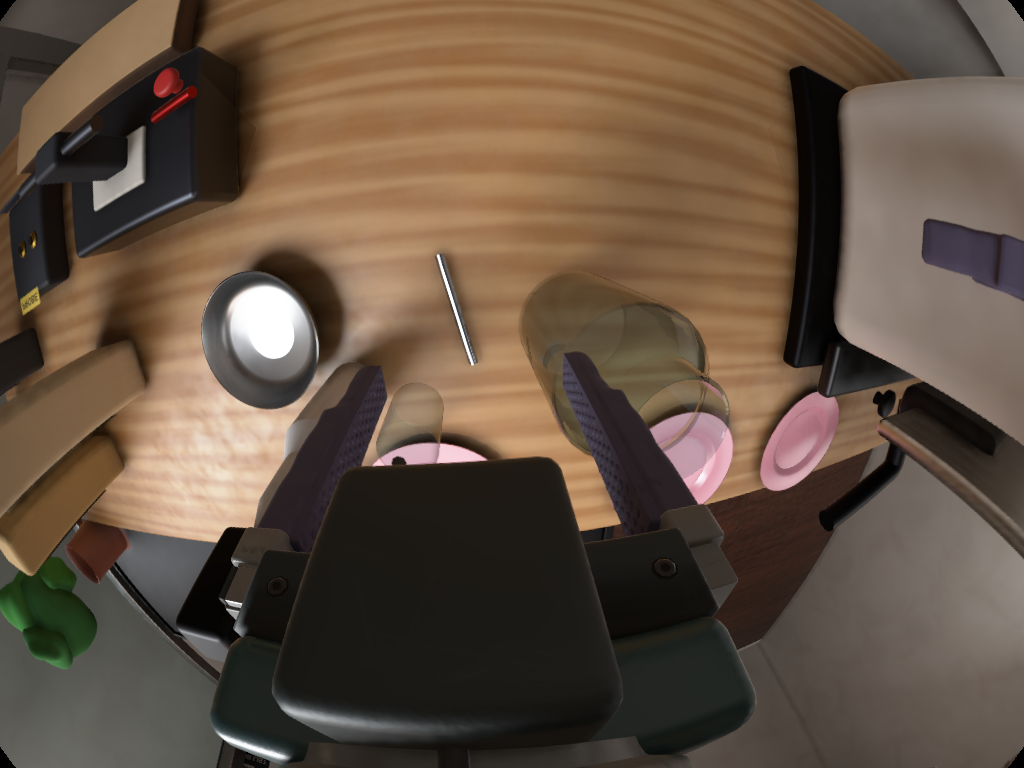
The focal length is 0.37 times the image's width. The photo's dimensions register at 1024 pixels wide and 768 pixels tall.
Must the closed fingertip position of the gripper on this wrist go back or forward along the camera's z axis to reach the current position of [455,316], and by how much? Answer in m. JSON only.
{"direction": "forward", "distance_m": 0.208}

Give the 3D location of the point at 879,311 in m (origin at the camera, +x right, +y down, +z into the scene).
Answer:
(0.428, -0.084, 0.286)

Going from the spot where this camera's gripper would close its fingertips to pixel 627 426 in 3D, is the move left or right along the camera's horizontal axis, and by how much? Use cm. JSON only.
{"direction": "right", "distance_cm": 5.3}

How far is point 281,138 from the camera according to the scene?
0.927ft

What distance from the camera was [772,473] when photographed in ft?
1.729

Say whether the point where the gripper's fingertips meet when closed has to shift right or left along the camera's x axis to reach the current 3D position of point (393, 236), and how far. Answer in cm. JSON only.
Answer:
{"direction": "left", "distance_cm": 10.0}

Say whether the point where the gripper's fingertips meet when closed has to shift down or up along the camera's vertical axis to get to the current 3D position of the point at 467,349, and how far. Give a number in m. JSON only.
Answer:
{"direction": "up", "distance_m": 0.032}

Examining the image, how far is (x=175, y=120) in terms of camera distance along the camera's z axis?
0.186m

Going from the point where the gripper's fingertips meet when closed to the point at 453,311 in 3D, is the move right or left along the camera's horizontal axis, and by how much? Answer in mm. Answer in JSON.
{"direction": "left", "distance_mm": 42}

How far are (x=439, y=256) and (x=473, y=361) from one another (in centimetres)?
11.5

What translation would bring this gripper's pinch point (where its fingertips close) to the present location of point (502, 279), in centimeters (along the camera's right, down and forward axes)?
(0.8, -10.2, 20.7)

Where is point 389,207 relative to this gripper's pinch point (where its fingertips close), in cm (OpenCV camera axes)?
(-10.3, -17.0, 16.4)

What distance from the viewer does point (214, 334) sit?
1.068 feet

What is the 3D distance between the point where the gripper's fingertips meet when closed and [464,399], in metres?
0.259

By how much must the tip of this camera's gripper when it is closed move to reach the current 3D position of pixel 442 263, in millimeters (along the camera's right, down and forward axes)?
(-50, -114, 184)

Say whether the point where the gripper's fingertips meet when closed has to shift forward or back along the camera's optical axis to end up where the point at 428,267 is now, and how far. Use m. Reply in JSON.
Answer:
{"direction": "forward", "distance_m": 0.193}

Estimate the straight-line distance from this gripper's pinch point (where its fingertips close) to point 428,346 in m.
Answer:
0.240

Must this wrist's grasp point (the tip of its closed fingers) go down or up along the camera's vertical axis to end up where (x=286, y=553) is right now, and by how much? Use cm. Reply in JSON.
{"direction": "down", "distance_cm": 3.6}
